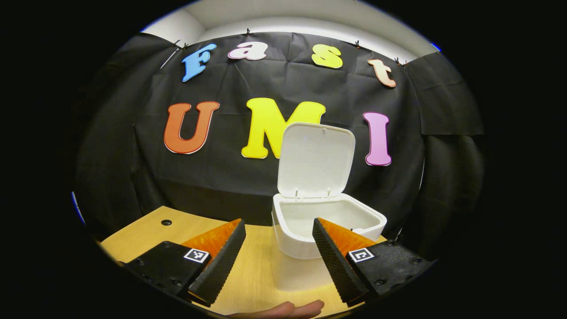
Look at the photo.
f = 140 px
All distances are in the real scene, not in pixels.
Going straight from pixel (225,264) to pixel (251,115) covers 60 cm.
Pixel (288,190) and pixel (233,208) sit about 35 cm from each other.
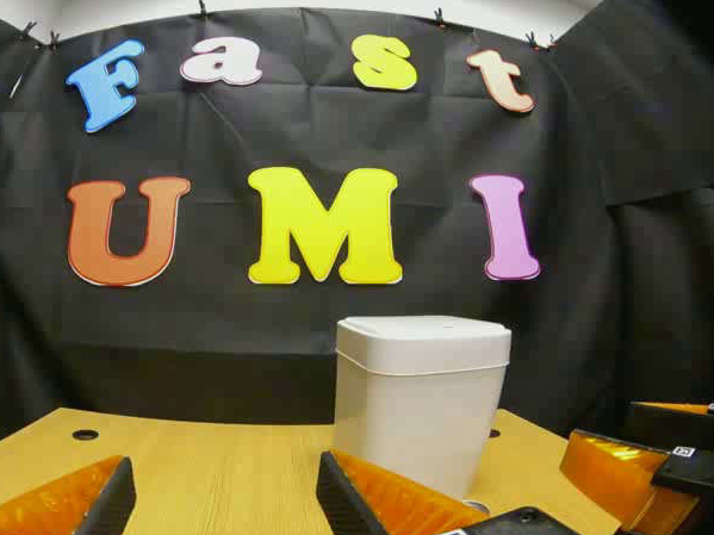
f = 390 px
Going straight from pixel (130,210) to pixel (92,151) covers 22 cm.
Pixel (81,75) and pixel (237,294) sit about 84 cm from each other.
